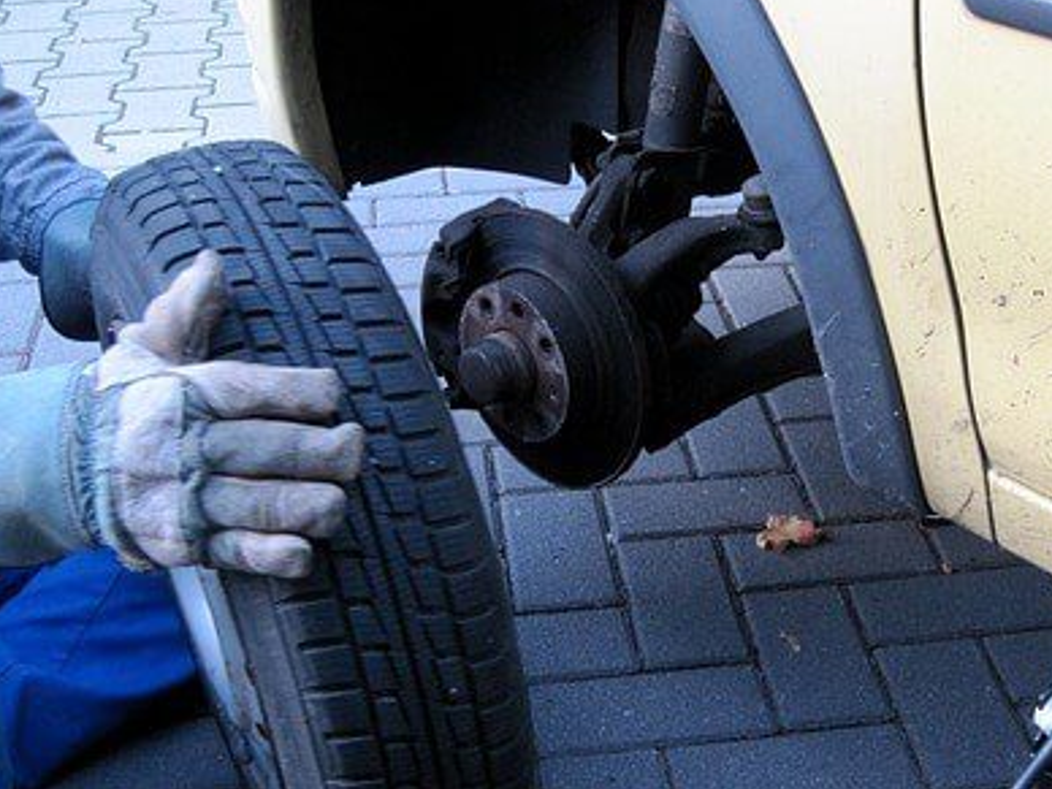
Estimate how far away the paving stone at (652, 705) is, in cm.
243.4
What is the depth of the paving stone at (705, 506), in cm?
287.9
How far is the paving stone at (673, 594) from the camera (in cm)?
264.5
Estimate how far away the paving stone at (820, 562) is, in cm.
275.8
